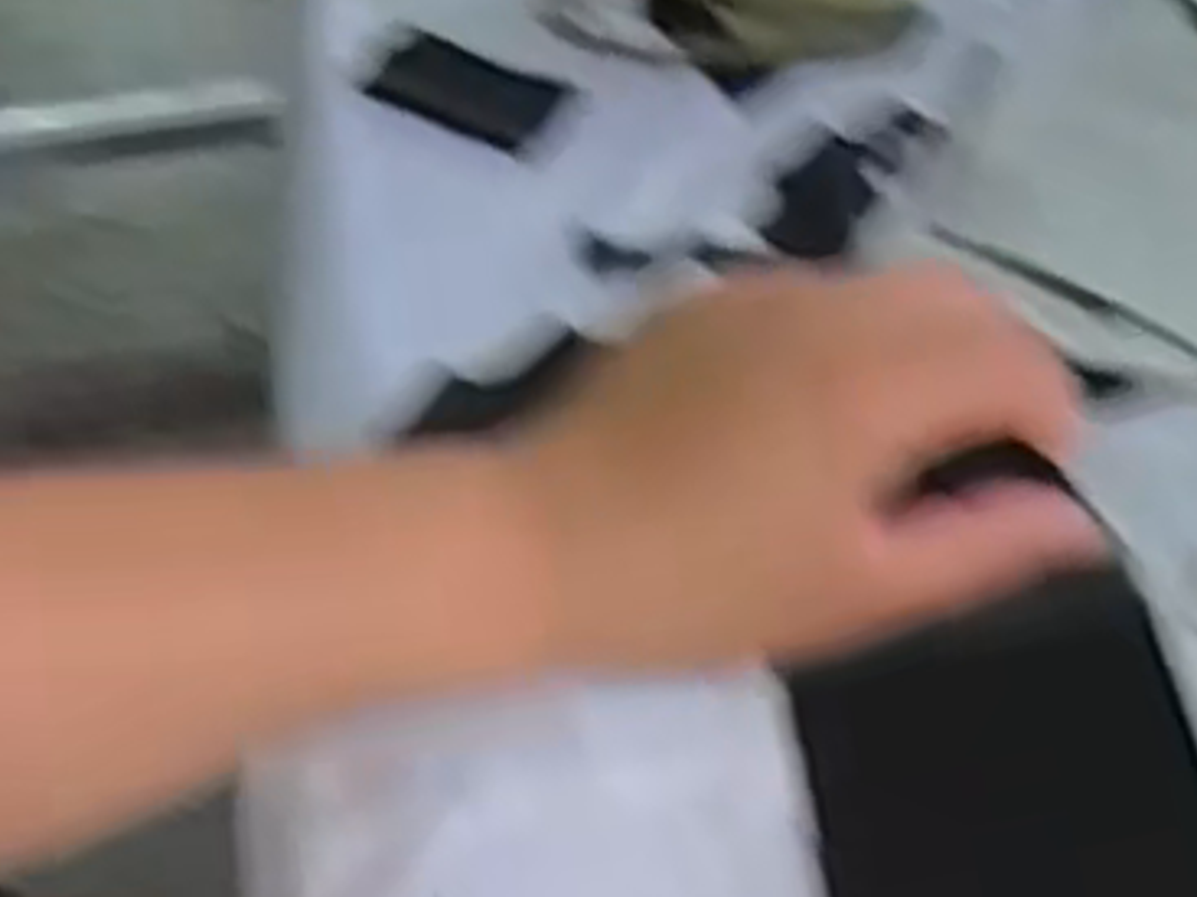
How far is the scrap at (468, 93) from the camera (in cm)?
49.4
